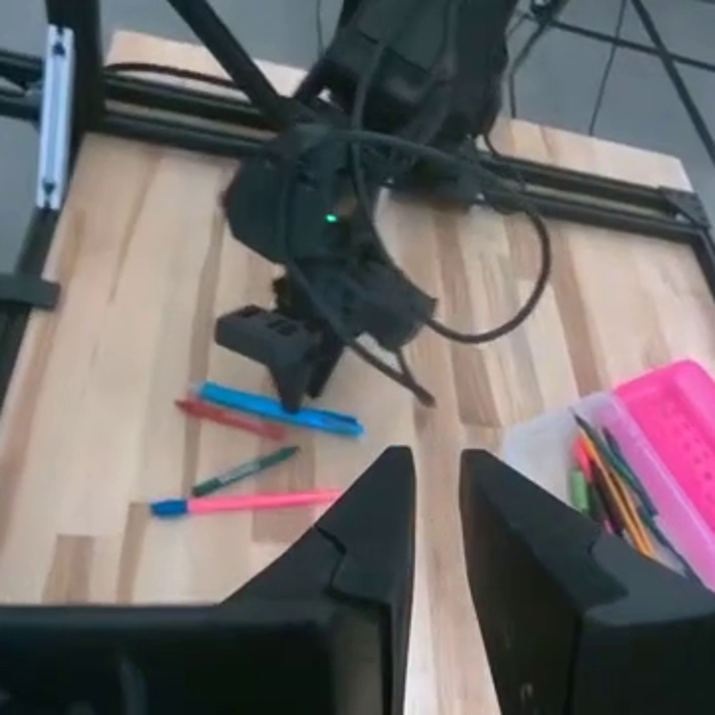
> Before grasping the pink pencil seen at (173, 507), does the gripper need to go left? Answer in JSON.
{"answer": true}
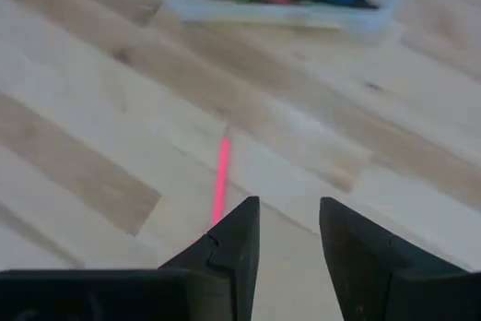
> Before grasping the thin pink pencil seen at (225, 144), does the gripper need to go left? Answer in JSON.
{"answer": true}
